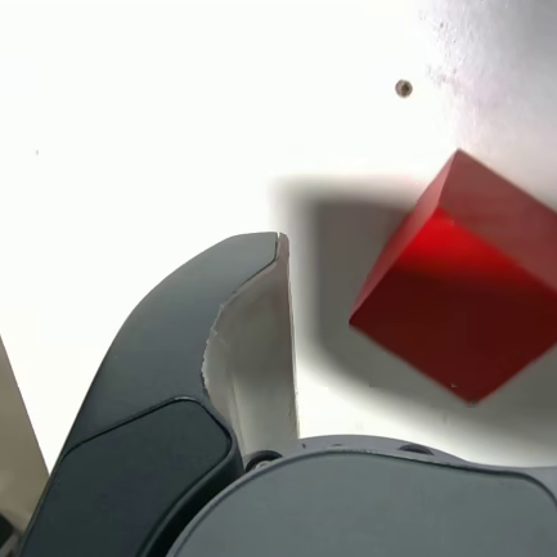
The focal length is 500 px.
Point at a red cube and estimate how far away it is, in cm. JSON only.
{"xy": [476, 284], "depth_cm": 11.2}
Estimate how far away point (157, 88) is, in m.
0.168
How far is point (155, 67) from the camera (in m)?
0.164
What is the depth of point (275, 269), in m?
0.102
